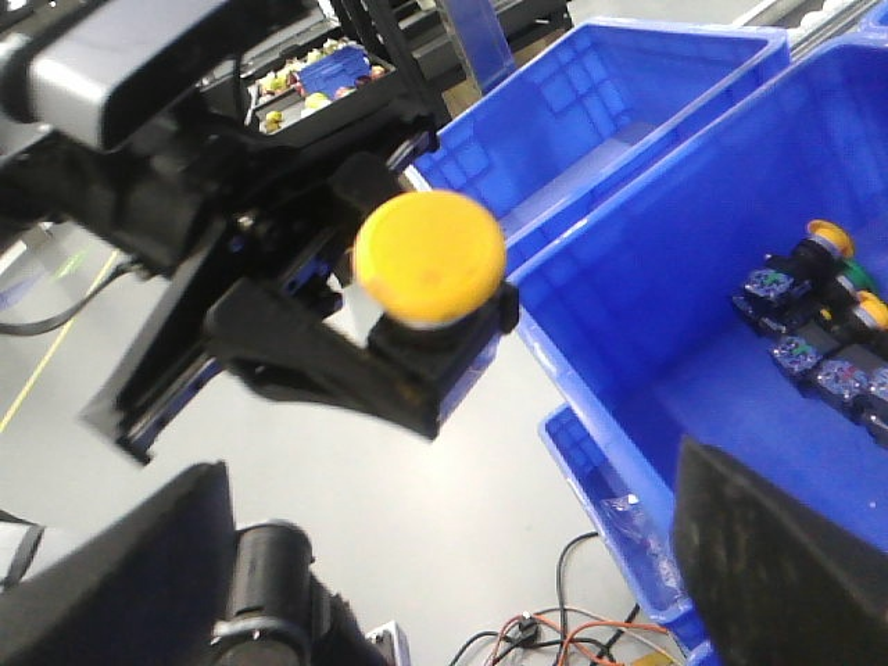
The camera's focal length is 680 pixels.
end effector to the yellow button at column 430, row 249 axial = 6.9 centimetres
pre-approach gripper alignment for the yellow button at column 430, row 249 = Left: 0.6 centimetres, then up: 2.7 centimetres
